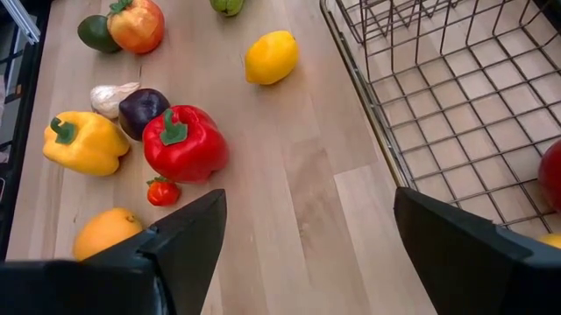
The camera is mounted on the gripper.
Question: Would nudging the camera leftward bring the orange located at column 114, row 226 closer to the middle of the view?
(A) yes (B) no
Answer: A

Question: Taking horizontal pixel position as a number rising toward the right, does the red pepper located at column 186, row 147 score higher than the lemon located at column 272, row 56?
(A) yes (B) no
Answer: B

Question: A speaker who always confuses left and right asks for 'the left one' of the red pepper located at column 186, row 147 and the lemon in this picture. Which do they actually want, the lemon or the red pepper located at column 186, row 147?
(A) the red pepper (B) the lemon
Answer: B

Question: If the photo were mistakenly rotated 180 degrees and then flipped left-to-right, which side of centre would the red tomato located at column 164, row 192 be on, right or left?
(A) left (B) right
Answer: A

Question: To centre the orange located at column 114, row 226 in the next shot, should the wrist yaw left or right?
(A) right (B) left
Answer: B

